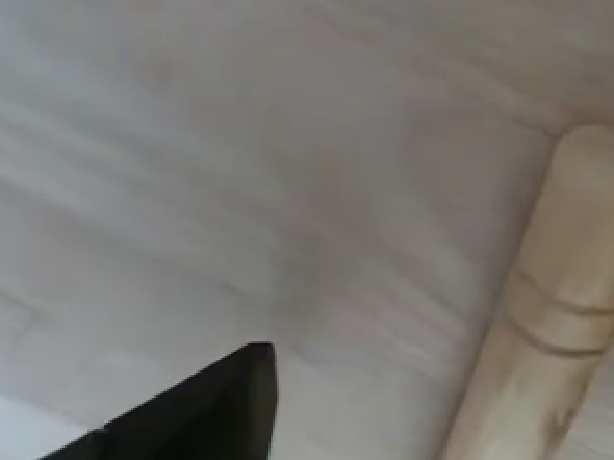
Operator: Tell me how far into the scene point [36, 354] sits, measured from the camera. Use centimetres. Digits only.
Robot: 12
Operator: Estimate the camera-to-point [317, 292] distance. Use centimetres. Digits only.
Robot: 10
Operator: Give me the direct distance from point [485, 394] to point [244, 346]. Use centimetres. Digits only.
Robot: 4
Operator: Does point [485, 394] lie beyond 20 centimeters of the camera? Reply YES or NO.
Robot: NO
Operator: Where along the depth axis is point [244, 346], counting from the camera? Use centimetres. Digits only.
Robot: 11
